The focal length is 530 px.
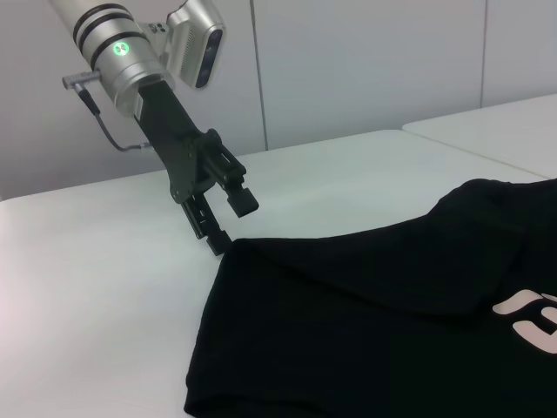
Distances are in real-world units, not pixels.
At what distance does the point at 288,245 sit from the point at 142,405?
0.649ft

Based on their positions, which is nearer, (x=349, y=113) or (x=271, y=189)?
(x=271, y=189)

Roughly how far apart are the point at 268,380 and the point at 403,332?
0.09 m

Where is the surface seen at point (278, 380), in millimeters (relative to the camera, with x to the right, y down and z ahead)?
(-4, 99, 307)

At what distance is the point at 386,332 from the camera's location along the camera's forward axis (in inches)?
13.43

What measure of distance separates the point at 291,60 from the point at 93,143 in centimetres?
31.0

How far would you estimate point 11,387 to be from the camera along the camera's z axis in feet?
1.07

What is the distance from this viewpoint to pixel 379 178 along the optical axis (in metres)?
0.63

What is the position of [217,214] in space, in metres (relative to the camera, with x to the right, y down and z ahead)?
(-0.072, 0.005, 0.564)

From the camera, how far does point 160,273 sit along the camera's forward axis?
1.477 ft

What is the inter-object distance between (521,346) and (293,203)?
30.1 centimetres

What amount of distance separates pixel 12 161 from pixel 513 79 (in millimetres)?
817

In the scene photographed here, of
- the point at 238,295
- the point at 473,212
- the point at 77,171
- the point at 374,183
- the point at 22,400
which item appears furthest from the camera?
the point at 77,171

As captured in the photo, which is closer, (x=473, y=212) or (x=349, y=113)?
(x=473, y=212)

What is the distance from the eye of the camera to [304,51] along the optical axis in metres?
0.79

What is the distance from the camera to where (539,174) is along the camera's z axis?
592 millimetres

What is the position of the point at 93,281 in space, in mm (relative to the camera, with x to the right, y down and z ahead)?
(-160, 60, 447)

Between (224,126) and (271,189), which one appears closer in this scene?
(271,189)

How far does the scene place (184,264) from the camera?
46.2cm

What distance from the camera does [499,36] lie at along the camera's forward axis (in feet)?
2.92

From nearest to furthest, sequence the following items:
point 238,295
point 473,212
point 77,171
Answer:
point 238,295 → point 473,212 → point 77,171

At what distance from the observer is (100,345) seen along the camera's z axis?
1.181 ft

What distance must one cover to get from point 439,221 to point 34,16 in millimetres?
548
